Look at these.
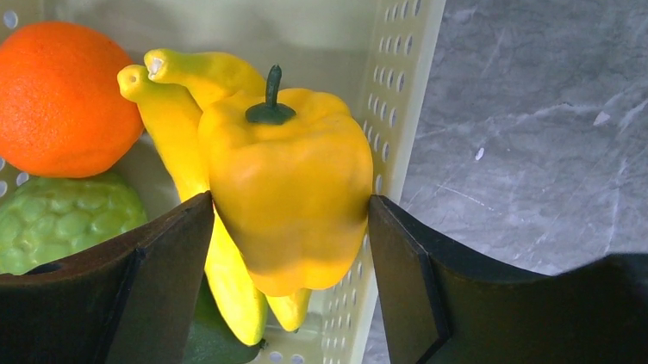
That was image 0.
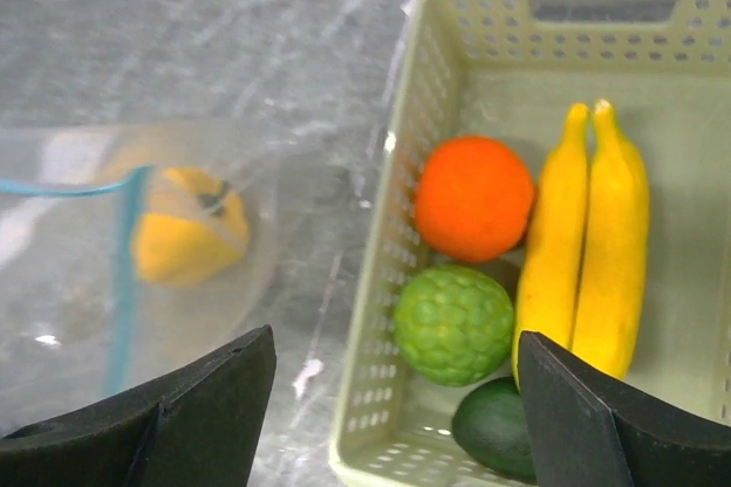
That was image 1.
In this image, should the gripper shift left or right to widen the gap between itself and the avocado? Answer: left
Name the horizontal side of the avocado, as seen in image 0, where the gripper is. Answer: right
